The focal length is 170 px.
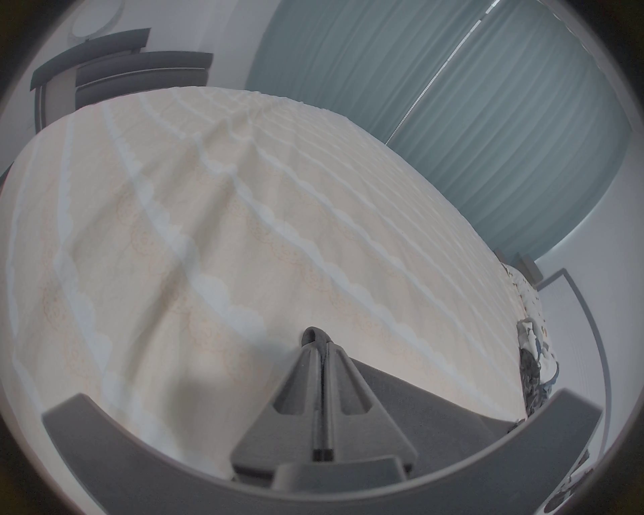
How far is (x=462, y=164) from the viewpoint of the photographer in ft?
3.276

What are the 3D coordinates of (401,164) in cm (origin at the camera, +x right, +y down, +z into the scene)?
(37.0, -42.4, 69.9)

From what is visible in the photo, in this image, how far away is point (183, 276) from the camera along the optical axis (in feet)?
0.282

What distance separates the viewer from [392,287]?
0.172 metres

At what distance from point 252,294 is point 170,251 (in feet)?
0.198

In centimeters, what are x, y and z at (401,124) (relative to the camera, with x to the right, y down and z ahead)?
(62.0, -101.6, 106.3)

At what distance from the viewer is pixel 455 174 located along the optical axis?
106.6 cm

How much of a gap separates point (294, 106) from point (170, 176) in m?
0.613

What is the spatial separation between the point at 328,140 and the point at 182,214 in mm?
383

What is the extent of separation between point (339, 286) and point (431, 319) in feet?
0.416

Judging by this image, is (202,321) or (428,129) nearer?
(202,321)

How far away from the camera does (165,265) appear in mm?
83

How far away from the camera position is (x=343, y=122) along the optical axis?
72.0cm

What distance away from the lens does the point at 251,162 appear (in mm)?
177

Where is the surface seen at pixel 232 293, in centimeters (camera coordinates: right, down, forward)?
(-5.3, 2.2, 9.7)

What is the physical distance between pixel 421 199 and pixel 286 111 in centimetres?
46.9

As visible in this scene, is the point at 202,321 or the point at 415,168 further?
the point at 415,168

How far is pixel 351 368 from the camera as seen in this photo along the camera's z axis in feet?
0.216

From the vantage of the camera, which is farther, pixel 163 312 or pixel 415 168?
pixel 415 168

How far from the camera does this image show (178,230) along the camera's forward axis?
0.098 metres

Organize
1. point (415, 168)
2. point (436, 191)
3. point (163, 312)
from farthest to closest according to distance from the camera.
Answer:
point (415, 168)
point (436, 191)
point (163, 312)

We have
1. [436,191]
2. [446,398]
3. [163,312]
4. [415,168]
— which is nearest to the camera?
[163,312]

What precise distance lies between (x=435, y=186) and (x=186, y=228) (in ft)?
5.245
